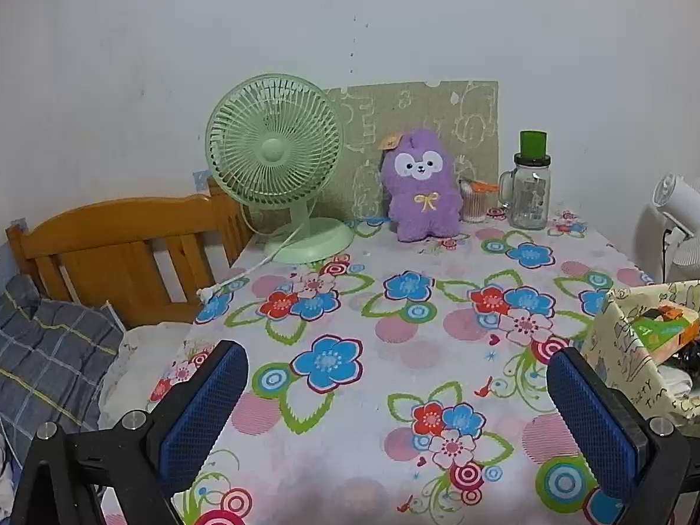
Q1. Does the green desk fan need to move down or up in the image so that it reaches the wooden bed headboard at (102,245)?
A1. Down

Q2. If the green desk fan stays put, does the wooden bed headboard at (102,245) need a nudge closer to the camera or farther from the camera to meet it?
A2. Closer

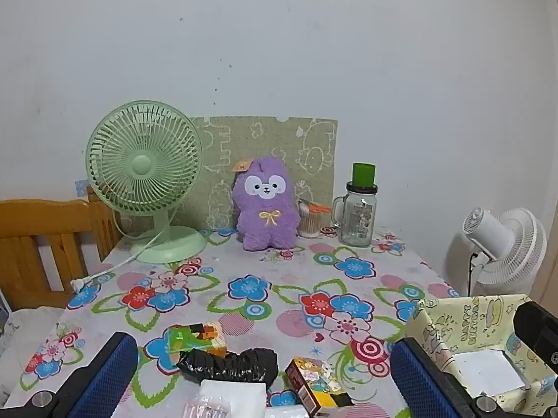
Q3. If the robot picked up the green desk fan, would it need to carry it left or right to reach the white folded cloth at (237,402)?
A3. Right

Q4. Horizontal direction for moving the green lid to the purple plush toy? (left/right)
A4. Left

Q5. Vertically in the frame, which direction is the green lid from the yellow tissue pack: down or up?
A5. Up

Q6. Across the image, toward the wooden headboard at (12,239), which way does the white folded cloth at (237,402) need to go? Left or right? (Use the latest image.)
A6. Left

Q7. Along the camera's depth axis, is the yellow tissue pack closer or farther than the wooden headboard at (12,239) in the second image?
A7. Closer

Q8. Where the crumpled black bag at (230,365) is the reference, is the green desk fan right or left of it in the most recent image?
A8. Left

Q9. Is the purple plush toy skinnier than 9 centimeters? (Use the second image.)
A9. No

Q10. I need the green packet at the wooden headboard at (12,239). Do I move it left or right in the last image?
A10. Left

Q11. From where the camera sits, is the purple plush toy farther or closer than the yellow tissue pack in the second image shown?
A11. Farther

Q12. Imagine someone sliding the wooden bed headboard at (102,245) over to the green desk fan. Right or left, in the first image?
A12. Right

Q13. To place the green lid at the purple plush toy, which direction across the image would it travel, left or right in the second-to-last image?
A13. Left

